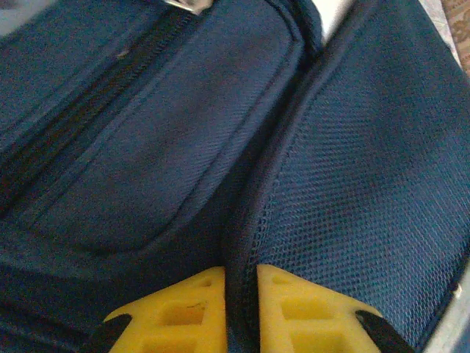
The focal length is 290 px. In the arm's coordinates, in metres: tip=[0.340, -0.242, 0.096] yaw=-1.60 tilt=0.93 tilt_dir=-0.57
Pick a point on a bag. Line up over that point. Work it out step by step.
Bag: at (352, 147)
Spot straight below the gripper: (243, 281)
Gap right in the image ≈ 0.058 m
Gap up in the image ≈ 0.058 m
Image right, in the arm's axes = (cos(yaw), sin(yaw)) = (cos(-1.60), sin(-1.60)) = (-0.029, -1.000)
Image up, in the arm's axes = (-sin(yaw), cos(yaw)) = (1.000, -0.029)
Move = gap right × image right + gap up × image up = 0.058 × (-0.029, -1.000) + 0.058 × (1.000, -0.029) = (0.056, -0.060) m
Target = tip + move = (0.340, -0.242) + (0.056, -0.060) = (0.396, -0.302) m
Length of the move = √(0.056² + (-0.060)²) = 0.082 m
Lined up to begin with (within 0.02 m)? 0.082 ≥ 0.02, so no
